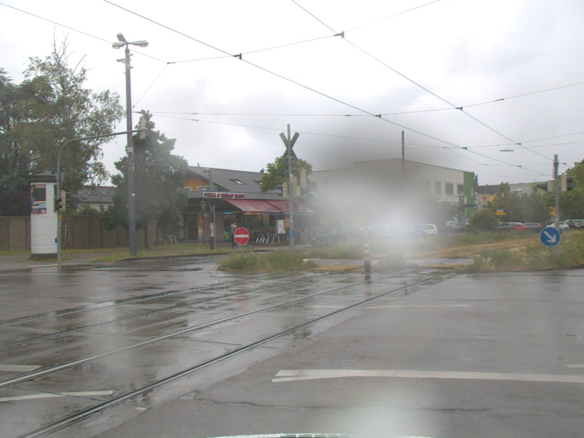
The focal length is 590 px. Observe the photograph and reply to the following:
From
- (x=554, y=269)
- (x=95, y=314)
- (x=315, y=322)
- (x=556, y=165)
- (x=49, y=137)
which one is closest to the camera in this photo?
(x=315, y=322)

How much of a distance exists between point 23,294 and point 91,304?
2705 millimetres

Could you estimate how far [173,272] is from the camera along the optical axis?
18574mm

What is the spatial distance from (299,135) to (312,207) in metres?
32.0

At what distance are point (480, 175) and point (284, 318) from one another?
11.5m

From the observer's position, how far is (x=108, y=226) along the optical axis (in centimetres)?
3854

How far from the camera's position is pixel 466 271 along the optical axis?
17193 millimetres

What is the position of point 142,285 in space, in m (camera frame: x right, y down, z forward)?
(-3.82, 1.61, 15.08)

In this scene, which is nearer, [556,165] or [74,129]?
[556,165]

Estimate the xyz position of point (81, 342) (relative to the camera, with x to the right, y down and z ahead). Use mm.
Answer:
(-2876, 1604, 8082)

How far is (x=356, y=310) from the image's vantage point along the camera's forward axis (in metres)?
10.3

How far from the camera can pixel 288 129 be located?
76.4ft

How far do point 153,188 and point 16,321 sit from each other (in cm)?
2851

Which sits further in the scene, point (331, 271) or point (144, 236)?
point (144, 236)

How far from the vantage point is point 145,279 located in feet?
54.4

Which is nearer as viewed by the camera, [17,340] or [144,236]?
[17,340]

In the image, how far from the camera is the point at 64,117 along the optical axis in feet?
125

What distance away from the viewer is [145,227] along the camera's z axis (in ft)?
130

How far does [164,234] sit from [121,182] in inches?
185

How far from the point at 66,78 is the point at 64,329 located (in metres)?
31.2

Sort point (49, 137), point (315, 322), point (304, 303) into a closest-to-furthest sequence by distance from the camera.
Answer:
point (315, 322) < point (304, 303) < point (49, 137)

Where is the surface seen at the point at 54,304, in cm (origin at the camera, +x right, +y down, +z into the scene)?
(-475, 163, 1185)

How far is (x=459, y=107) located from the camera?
22613mm
